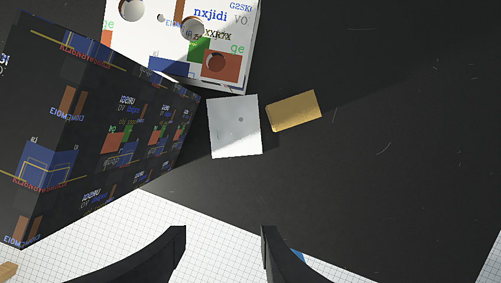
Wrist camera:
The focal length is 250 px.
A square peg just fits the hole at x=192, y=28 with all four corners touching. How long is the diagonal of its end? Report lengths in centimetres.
3
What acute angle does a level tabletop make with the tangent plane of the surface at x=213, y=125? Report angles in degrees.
0
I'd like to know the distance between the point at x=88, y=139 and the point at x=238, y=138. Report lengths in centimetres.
24
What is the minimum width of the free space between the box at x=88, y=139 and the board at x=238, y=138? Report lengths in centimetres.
1
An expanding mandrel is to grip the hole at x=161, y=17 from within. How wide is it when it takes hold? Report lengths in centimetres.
1
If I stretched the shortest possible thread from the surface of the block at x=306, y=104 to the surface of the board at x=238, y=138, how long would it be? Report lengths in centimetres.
1
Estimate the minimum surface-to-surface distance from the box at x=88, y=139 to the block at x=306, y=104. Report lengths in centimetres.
10
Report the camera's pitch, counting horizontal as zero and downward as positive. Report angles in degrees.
86
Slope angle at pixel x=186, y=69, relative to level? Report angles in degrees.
0
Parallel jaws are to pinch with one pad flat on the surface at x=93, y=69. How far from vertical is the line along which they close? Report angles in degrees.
90
